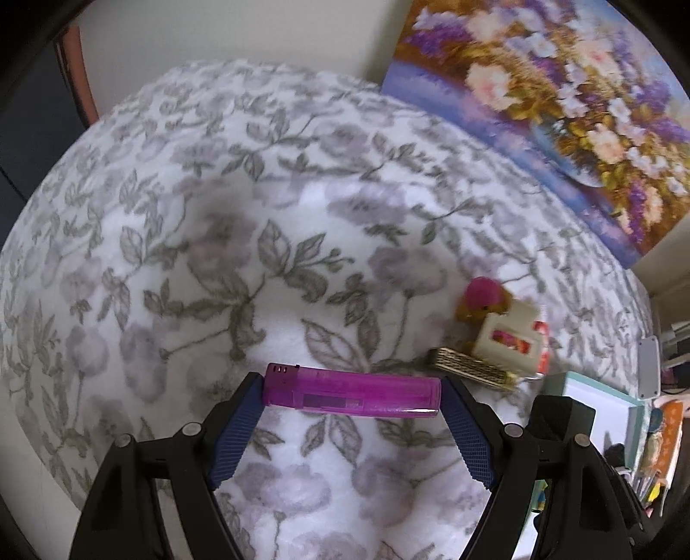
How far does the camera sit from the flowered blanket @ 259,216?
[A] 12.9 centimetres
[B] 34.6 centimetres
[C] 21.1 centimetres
C
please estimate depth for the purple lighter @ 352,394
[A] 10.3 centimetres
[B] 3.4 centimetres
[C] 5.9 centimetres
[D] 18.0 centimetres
A
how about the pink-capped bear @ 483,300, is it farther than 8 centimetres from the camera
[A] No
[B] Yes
B
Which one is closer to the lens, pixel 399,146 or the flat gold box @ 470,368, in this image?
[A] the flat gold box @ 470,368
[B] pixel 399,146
A
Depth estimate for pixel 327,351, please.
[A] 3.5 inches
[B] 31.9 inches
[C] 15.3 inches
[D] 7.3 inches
D
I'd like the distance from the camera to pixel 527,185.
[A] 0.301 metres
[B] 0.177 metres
A
